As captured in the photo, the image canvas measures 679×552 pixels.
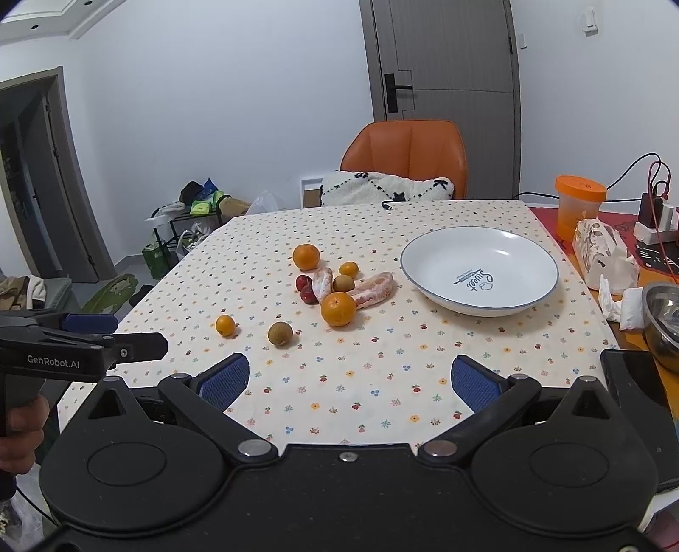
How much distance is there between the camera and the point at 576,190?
412 millimetres

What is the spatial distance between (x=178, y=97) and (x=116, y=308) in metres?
1.546

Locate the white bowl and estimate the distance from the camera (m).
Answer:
(480,272), 0.409 m

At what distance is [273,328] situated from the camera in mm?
337

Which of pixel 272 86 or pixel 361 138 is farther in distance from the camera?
pixel 272 86

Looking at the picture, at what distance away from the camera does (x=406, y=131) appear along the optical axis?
1061 millimetres

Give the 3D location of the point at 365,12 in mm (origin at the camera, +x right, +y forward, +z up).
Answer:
(91, 1305, 1508)

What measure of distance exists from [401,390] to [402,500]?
0.241 meters

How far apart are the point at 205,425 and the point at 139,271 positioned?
2851mm

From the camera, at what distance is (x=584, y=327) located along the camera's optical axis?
11.43 inches

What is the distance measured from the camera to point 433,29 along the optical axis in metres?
1.318

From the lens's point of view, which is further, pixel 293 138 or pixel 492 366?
pixel 293 138

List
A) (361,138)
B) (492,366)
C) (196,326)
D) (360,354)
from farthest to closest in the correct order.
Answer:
(361,138), (196,326), (360,354), (492,366)

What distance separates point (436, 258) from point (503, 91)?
166.0 centimetres

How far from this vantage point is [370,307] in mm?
383

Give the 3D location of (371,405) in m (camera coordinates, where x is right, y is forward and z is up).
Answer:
(0.020, 0.263, -0.110)

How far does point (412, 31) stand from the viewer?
1.342 m

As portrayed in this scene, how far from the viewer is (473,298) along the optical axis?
1.197 ft
